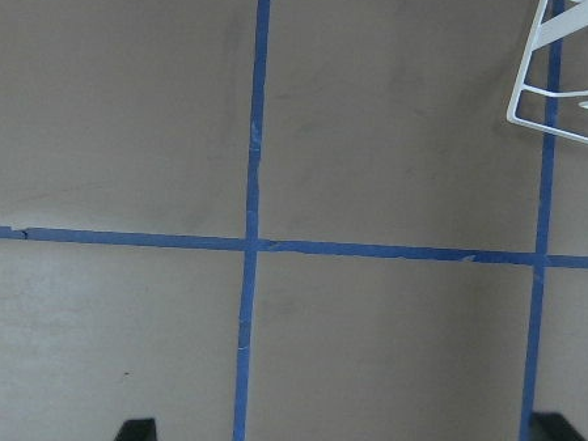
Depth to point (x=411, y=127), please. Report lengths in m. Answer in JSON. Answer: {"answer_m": 0.492}
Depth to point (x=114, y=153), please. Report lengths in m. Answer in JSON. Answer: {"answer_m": 0.484}
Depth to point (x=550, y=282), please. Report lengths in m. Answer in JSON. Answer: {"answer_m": 0.504}
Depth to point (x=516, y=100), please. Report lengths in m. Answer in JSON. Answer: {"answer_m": 0.481}
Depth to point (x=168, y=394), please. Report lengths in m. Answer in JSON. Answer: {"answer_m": 0.499}
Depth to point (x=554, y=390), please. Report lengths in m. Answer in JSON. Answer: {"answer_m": 0.511}
